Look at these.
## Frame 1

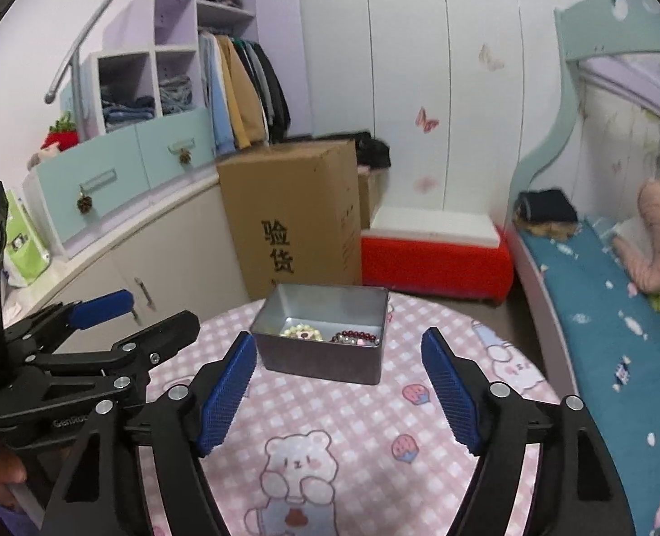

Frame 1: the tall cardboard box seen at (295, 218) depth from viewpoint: 955 millimeters
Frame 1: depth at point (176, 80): 818 millimeters
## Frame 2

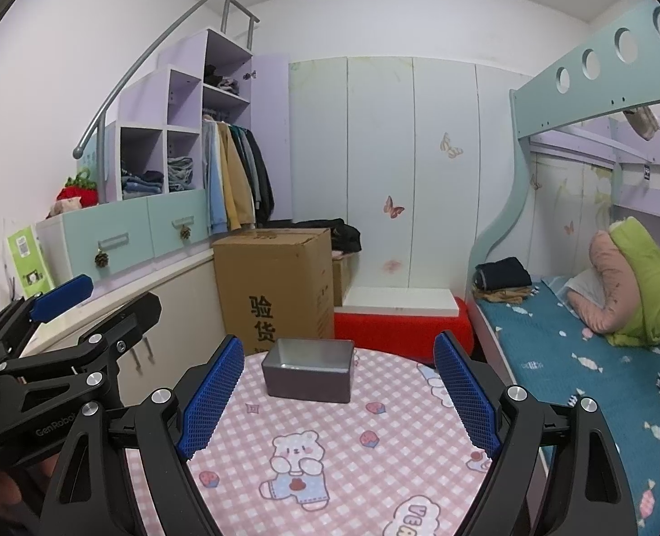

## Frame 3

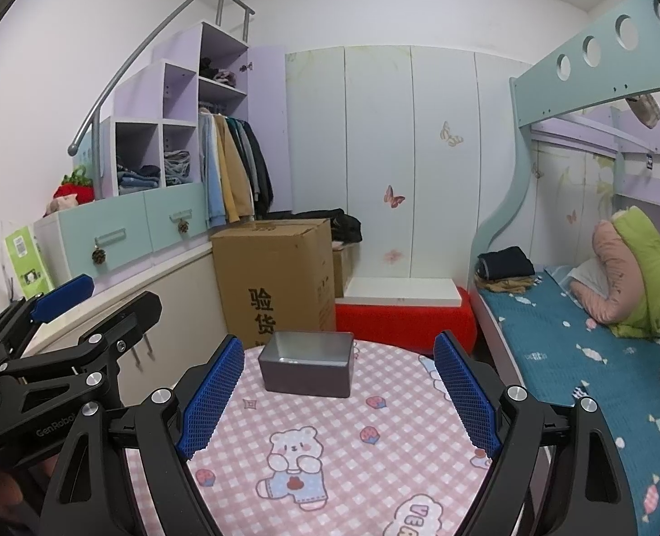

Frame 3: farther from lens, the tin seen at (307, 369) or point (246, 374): point (246, 374)
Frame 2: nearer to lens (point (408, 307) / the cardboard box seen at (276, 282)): the cardboard box seen at (276, 282)
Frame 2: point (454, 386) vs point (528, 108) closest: point (454, 386)
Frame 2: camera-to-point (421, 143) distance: 1476 millimeters
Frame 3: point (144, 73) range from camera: 808 millimeters
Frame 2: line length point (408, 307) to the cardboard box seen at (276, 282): 760 millimeters
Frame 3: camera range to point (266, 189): 1575 millimeters
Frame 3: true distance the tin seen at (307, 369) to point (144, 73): 1352 millimeters
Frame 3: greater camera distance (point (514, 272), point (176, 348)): point (514, 272)
